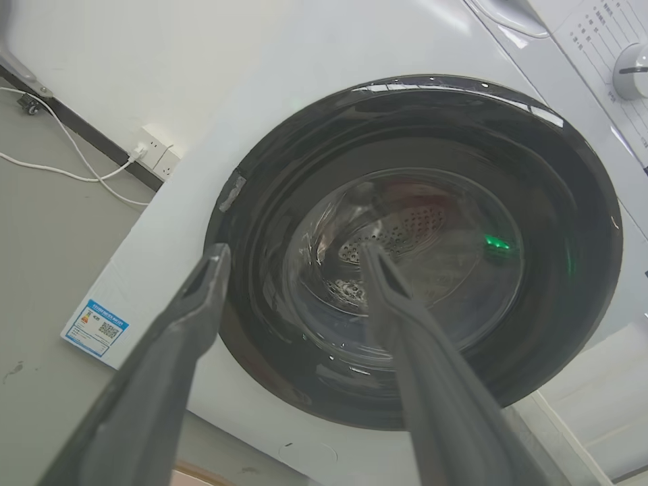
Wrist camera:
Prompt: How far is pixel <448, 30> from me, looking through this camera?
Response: 31.3 centimeters

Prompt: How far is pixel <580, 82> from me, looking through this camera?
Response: 37.6 centimeters

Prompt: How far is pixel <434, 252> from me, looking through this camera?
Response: 46.6 centimeters

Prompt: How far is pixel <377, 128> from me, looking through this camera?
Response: 33.2 centimeters

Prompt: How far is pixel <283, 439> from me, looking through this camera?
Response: 63.2 centimeters

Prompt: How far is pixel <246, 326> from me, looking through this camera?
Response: 43.5 centimeters

